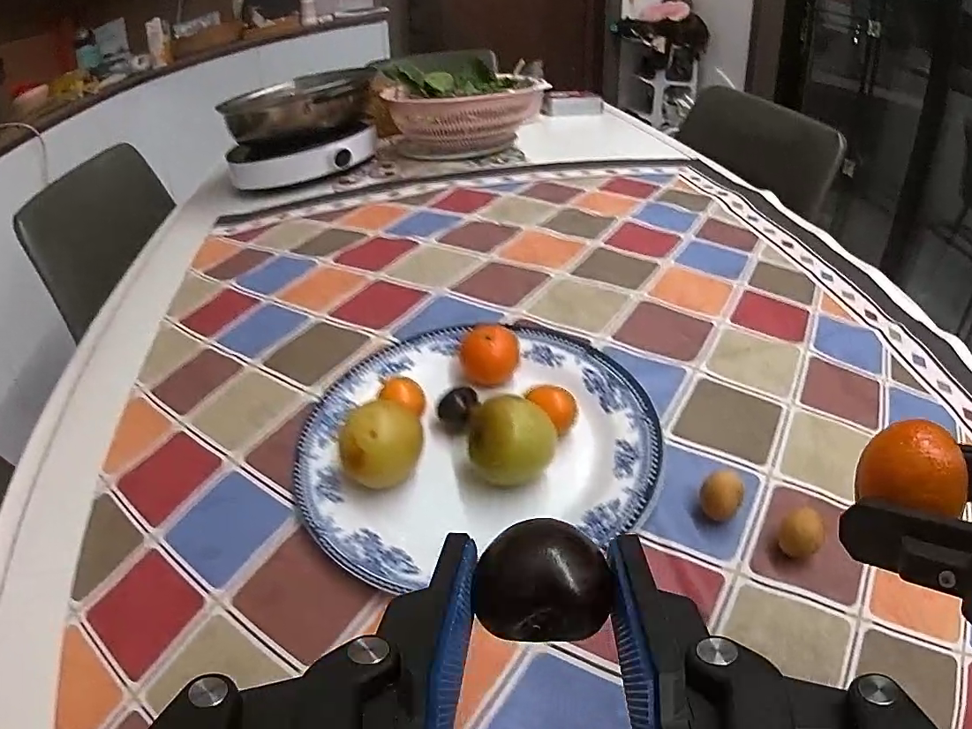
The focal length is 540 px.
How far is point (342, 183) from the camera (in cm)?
70.4
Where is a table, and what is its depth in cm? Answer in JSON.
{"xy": [133, 308], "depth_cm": 47.1}
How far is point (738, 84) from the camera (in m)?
1.680
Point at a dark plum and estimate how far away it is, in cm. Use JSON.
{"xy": [546, 579], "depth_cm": 10.1}
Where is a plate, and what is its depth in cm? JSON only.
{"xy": [636, 432], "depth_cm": 32.0}
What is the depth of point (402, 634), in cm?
8.2
